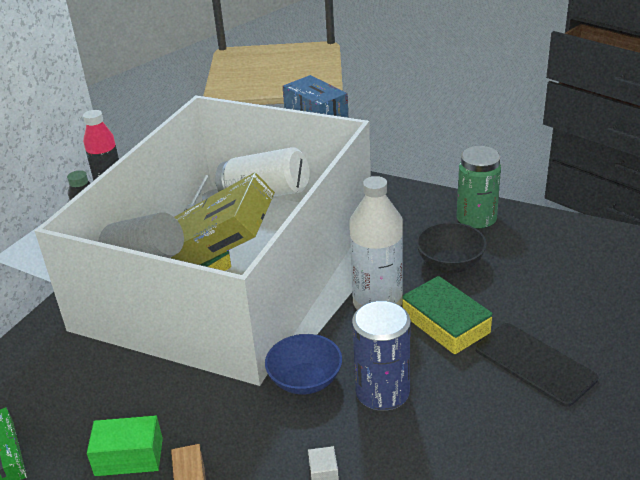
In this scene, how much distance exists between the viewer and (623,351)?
1.032m

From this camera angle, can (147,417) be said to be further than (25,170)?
No

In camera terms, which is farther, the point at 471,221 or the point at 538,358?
the point at 471,221

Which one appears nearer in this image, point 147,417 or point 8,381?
point 147,417

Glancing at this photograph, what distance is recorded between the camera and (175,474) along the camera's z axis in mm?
870

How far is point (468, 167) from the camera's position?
120.6 cm

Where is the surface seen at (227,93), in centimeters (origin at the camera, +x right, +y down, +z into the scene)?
(-29.1, -46.0, 255.6)

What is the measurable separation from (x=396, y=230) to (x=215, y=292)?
0.816 ft

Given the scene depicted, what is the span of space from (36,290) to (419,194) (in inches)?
32.05

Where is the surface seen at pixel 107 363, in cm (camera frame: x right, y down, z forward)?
(-27.9, 16.2, 106.9)

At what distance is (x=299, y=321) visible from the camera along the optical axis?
1104mm

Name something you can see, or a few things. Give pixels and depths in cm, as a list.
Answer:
- bottle (376,247): 104.4 cm
- block (125,446): 89.9 cm

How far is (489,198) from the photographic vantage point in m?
1.228

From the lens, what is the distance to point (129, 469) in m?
0.916

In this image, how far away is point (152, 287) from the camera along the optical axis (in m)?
0.995

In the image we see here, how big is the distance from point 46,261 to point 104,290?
88 millimetres

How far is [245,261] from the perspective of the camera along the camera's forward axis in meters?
1.226

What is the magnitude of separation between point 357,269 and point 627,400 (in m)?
0.368
